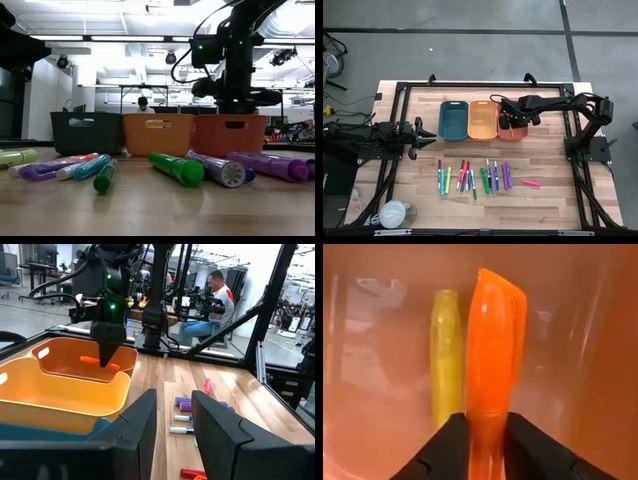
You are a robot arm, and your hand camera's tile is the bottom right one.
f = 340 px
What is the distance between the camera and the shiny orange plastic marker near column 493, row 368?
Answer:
9.2 cm
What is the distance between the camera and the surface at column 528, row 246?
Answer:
13.8 cm
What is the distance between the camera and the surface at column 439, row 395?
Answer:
13.6 cm
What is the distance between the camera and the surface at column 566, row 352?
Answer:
14.9 cm
